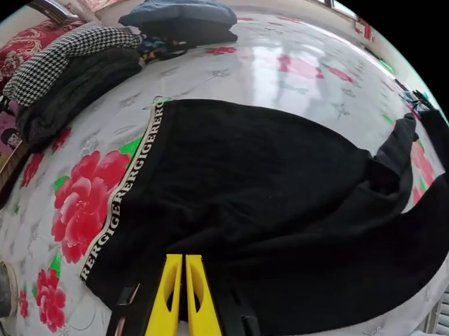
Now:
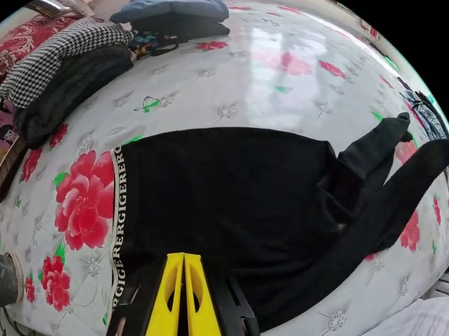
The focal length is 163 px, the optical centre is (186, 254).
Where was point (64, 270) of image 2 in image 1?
[59, 286]
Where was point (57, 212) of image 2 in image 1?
[55, 219]
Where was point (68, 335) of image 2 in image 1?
out of view
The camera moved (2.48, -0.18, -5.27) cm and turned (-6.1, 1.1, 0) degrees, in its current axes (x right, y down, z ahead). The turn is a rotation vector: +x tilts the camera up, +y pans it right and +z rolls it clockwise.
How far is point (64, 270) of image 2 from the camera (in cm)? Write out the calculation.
In image 1: (59, 286)
Lens distortion: too large to triangulate
Depth ≈ 32.2 cm
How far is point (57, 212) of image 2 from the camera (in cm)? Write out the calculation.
In image 1: (55, 219)
Lens distortion: too large to triangulate
Depth ≈ 32.3 cm
